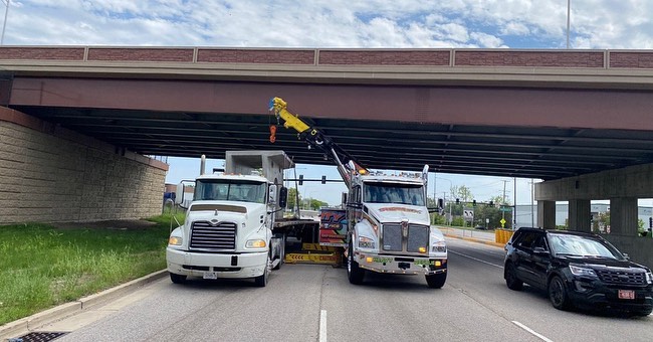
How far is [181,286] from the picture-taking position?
11.5 meters

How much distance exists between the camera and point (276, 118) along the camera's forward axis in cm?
1845

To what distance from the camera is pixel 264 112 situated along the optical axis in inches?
733

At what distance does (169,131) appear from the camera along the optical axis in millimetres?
25781

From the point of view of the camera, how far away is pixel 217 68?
18.2 meters

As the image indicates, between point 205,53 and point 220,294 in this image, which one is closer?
point 220,294

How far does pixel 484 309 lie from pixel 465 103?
9305 mm

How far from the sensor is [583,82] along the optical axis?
1641 centimetres

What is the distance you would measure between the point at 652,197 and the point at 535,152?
6995 mm

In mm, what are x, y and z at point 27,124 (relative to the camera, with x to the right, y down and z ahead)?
(-13093, -2047, 21453)

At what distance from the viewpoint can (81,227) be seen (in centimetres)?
2481

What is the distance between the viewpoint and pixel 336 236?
53.3 ft

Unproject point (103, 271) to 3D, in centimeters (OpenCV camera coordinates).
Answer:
(-506, 227, 1114)

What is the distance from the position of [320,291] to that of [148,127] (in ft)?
53.8

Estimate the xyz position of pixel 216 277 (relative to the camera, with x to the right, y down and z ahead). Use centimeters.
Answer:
(-246, 237, 1095)

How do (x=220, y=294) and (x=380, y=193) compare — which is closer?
(x=220, y=294)

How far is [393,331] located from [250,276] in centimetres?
440

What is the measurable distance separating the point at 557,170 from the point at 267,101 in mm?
23261

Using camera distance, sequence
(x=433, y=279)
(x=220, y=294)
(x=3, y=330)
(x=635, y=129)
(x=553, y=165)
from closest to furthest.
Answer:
(x=3, y=330) → (x=220, y=294) → (x=433, y=279) → (x=635, y=129) → (x=553, y=165)

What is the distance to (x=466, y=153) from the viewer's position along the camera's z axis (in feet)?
90.1

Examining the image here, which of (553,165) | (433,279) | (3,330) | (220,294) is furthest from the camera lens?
(553,165)

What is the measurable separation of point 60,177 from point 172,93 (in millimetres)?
9991

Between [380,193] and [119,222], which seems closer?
[380,193]
